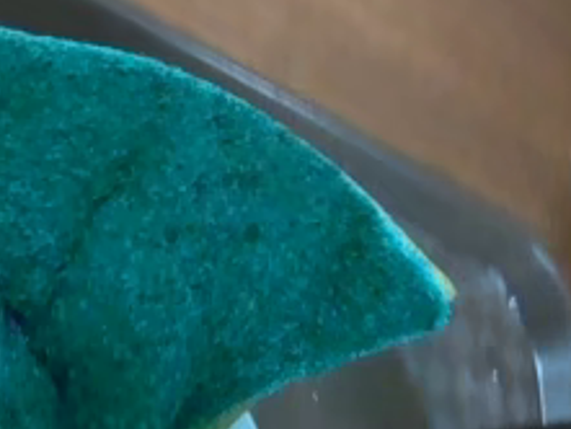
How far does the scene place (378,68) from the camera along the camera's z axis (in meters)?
0.323

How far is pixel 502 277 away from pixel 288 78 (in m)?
0.123

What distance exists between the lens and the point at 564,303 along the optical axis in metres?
0.350

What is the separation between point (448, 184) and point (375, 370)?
79 mm

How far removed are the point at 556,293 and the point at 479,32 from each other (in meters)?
0.122

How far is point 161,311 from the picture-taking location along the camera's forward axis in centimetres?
8.8

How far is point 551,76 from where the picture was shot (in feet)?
1.453

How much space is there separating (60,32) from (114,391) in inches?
5.44

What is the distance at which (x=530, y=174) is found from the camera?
15.57 inches

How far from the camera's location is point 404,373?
0.281m

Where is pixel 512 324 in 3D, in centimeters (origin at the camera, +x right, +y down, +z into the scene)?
(8.2, 4.1, 34.2)

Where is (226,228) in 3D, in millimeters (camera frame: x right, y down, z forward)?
(-7, 2, 92)

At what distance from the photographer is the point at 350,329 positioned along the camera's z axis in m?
0.095

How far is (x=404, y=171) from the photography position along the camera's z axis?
296 mm

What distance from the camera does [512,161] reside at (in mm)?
385

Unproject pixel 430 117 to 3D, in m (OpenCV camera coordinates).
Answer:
(0.053, -0.038, 0.342)

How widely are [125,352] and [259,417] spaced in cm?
14.4
